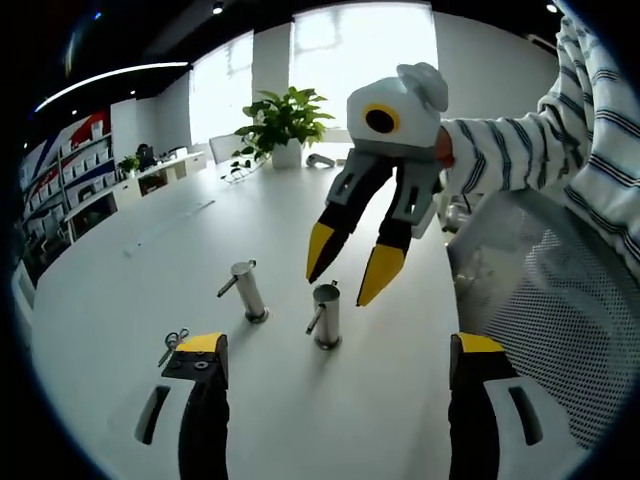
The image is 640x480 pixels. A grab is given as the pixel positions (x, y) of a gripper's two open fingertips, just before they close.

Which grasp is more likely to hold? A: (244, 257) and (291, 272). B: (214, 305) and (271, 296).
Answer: B

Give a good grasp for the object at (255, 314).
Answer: [[223, 284], [273, 307]]

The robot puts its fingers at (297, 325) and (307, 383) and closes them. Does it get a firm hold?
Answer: No

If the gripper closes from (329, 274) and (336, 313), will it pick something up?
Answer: No

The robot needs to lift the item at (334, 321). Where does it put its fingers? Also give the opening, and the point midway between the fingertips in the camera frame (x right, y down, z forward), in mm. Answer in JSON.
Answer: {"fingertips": [[298, 311], [358, 323]], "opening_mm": 52, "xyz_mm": [-7, 60, 168]}

